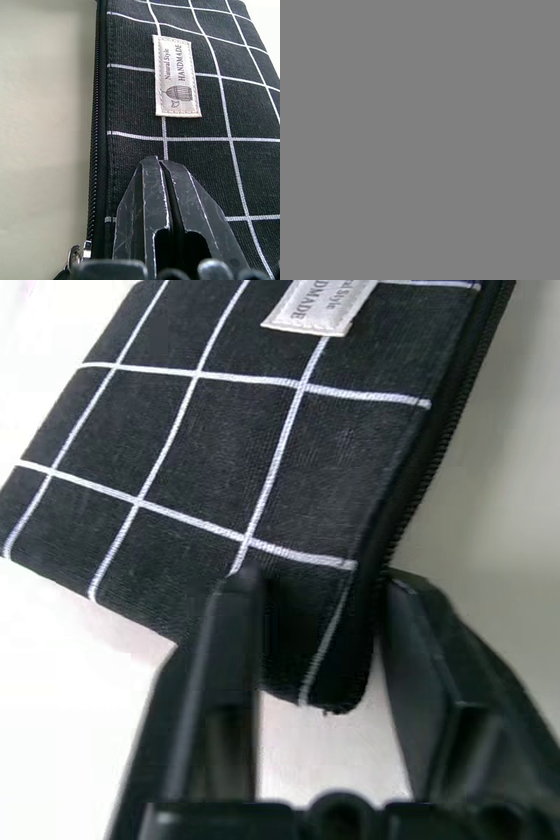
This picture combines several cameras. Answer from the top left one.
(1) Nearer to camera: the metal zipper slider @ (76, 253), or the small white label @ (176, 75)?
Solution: Should be the metal zipper slider.
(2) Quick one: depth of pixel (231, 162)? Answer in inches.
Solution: Approximately 4.3 inches.
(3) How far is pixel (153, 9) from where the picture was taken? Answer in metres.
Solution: Roughly 0.142 metres from the viewpoint.
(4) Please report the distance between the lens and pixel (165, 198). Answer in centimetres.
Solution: About 6.3 centimetres from the camera.
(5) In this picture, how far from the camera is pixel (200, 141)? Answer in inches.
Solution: Roughly 4.4 inches from the viewpoint.
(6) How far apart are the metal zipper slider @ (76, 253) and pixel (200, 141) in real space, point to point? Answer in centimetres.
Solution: The distance is about 7.2 centimetres.
